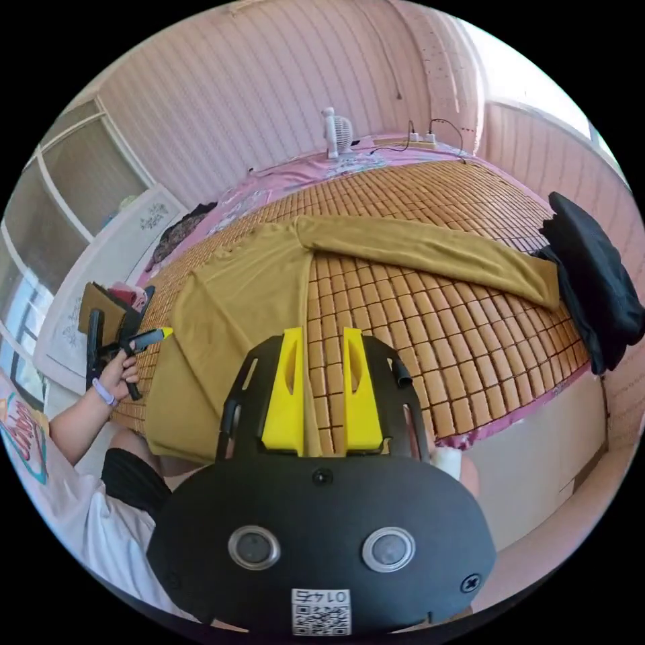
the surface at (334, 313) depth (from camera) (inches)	11
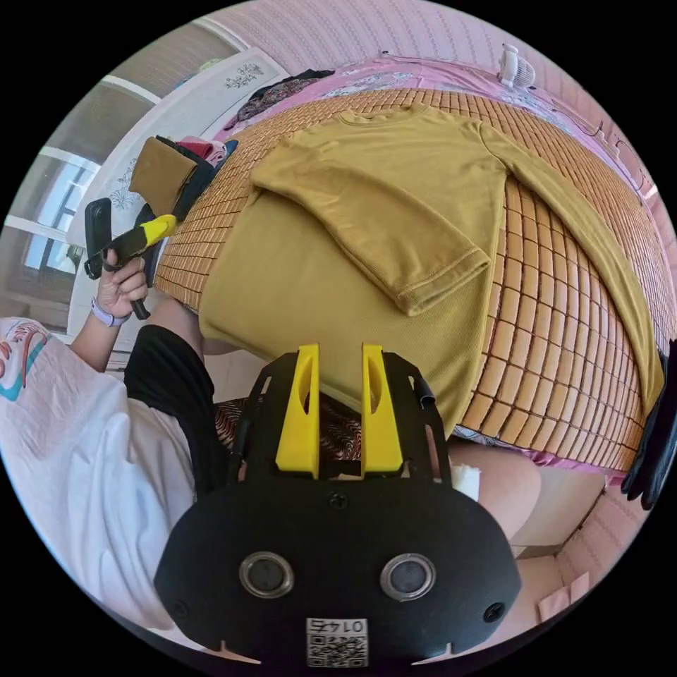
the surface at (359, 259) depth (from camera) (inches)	8
